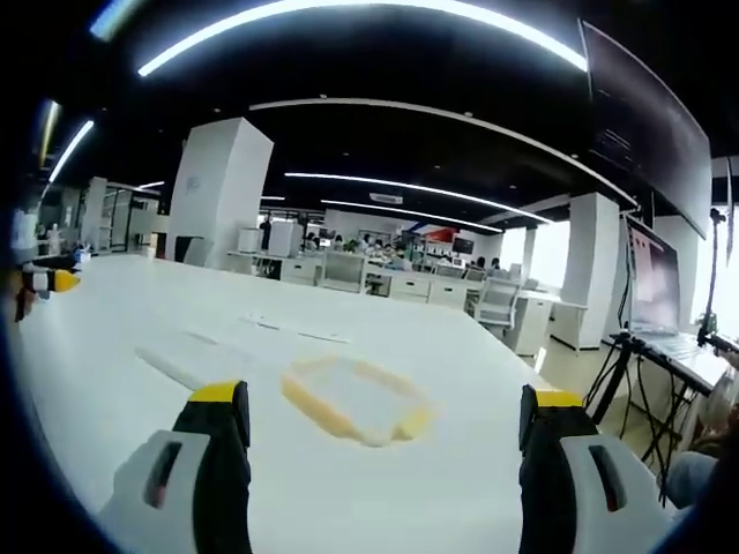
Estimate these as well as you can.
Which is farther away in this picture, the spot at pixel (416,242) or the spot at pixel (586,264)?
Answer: spot at pixel (416,242)
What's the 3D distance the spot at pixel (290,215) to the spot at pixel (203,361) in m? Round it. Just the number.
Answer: 5.5
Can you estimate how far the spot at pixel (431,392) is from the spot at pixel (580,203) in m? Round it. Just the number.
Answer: 4.8
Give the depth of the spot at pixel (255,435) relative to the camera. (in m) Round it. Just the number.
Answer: 0.2
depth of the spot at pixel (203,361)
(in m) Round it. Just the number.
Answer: 0.3
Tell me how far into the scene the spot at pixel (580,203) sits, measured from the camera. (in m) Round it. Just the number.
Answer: 3.2
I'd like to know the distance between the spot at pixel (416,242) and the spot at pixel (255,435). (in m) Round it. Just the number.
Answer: 5.0
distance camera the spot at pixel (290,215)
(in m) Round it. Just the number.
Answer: 5.2
